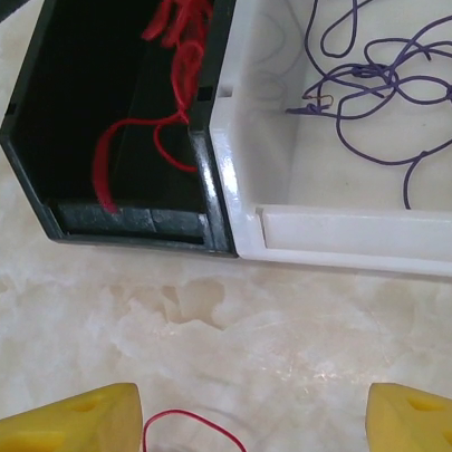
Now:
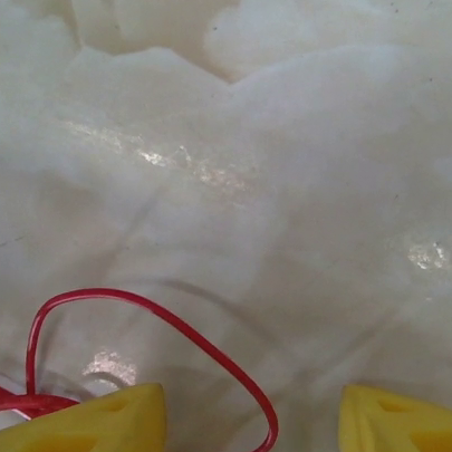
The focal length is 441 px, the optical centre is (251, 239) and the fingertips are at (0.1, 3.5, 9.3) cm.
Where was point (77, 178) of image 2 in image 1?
[166, 373]
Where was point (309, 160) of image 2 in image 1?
[253, 356]
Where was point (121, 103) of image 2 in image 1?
[182, 341]
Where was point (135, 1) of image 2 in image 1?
[187, 303]
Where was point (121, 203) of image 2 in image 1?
[182, 381]
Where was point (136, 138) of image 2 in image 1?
[188, 354]
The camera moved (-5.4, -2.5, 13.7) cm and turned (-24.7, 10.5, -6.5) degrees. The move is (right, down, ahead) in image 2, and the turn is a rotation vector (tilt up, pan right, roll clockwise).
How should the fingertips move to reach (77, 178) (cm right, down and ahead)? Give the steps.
Match in image 1: (166, 373)
Lens distortion: small, but the shift is too small to rely on once the turn is undone
Depth ≈ 9.7 cm
Right of the camera = (x - centre x) × depth / focal length = (77 - 251) × 9.7 / 441 = -3.8 cm
Down from the camera = (y - centre y) × depth / focal length = (178 - 239) × 9.7 / 441 = -1.3 cm
Offset = (right, down, depth) - fingertips = (-3.8, -1.3, 9.7) - (0.1, 3.5, 9.3) = (-3.9, -4.8, 0.4) cm
Between the fingers? no
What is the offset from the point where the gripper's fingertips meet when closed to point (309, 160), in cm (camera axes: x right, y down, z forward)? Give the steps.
Match in image 1: (253, 356)
Lens distortion: small
Corrected for the turn = (253, 356) rotated by (24.7, -10.5, 6.5) degrees = (169, 157)
Parallax in x = 169 - 309 = -140 px
Pixels from centre = 169 - 251 = -82 px
Depth = (focal length × move right - pixels from centre × move ahead) / parallax = (441 × (-5.4) - (-82) × 13.7) / (-140) = (-2381.4 - (-1123.4)) / (-140) = -1258 / (-140) = 9.0 cm
Right of the camera = (x - centre x) × depth / focal length = (309 - 251) × 9.0 / 441 = 1.2 cm
Down from the camera = (y - centre y) × depth / focal length = (160 - 239) × 9.0 / 441 = -1.6 cm
Offset = (right, down, depth) - fingertips = (1.2, -1.6, 9.0) - (0.1, 3.5, 9.3) = (1.1, -5.1, -0.3) cm
Between the fingers? no
